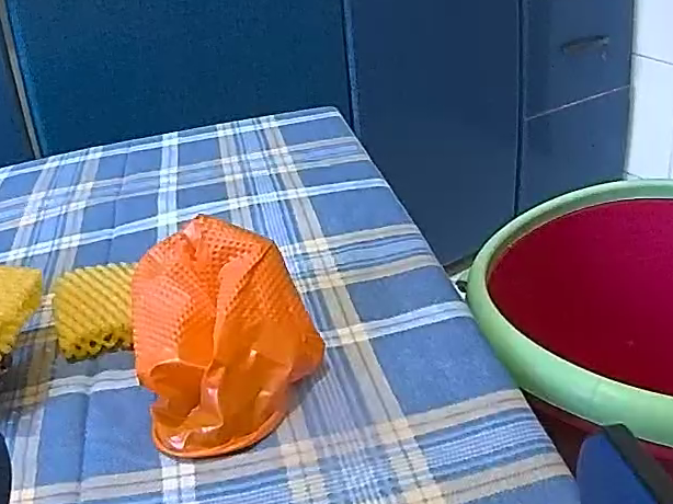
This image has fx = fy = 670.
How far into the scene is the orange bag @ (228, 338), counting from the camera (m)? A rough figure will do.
0.26 m.
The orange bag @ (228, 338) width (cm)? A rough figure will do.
7 cm.
